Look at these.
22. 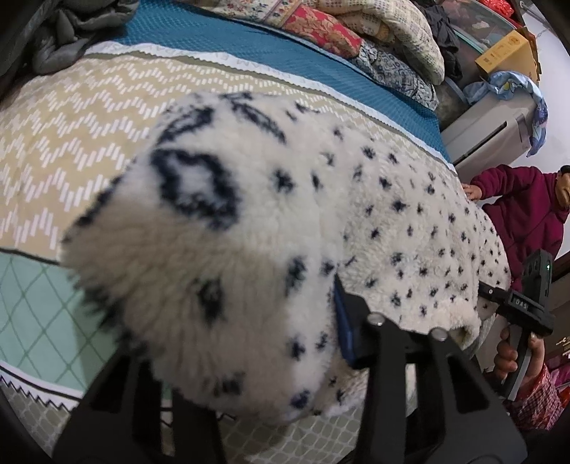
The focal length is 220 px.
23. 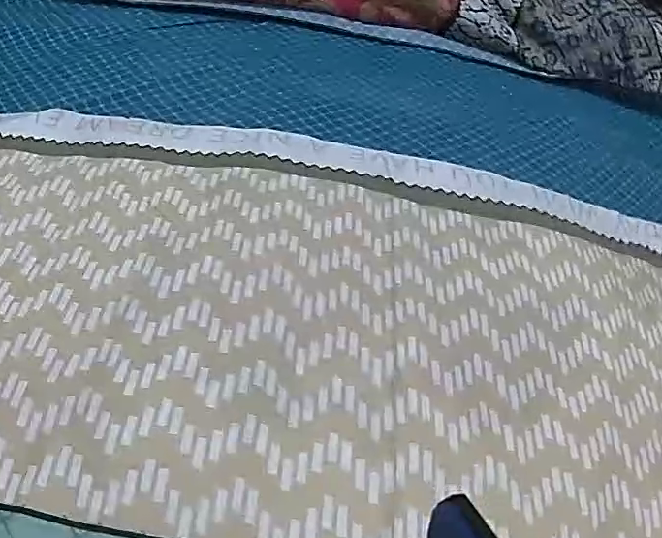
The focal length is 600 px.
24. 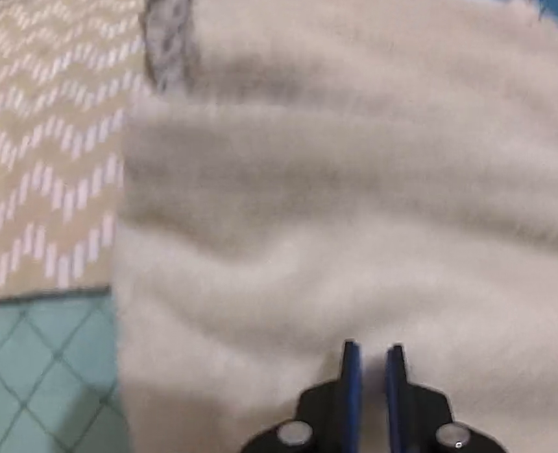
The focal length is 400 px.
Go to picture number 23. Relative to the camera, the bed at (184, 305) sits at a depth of 32.5 cm.
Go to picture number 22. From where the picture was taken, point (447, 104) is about 69.8 cm away.
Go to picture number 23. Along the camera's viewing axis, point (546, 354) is 35.4 cm out.
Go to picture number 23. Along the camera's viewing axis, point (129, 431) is 26.1 cm out.
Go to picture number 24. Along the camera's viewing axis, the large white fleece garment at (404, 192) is 16.2 cm out.
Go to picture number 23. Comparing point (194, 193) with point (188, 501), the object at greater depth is point (194, 193).
